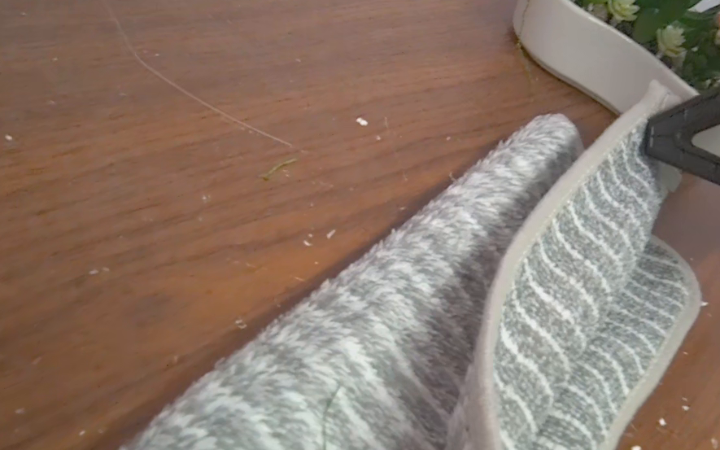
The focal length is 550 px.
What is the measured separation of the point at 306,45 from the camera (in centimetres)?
33.0

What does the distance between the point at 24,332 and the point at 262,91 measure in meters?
0.156

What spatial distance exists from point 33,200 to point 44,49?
88 mm

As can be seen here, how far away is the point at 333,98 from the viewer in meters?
0.305

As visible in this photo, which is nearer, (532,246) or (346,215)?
(532,246)

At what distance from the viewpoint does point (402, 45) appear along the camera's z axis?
358 mm

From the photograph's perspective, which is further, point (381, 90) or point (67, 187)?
point (381, 90)

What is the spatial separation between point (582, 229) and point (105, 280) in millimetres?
182

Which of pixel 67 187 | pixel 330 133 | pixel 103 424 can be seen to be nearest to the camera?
pixel 103 424

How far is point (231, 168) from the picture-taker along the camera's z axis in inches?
10.02

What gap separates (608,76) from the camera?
1.114 feet

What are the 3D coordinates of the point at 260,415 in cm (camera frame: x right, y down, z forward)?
(-2.6, 4.9, 14.9)

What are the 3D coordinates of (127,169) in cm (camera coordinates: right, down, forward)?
(-8.9, -1.8, 24.0)

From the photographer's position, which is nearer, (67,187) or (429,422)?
(429,422)

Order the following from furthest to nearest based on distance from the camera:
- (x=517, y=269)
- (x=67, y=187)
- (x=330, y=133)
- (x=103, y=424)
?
(x=330, y=133) > (x=67, y=187) > (x=517, y=269) > (x=103, y=424)

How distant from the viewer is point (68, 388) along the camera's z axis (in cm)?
16.9

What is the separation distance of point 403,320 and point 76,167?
14.0 cm

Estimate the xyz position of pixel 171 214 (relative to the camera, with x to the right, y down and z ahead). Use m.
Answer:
(-0.071, -0.002, 0.229)

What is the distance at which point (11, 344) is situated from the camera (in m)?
0.176

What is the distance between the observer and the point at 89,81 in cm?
26.9

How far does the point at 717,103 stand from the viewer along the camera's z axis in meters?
0.231

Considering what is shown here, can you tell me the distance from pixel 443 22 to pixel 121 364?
11.89 inches

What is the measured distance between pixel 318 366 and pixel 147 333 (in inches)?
2.42
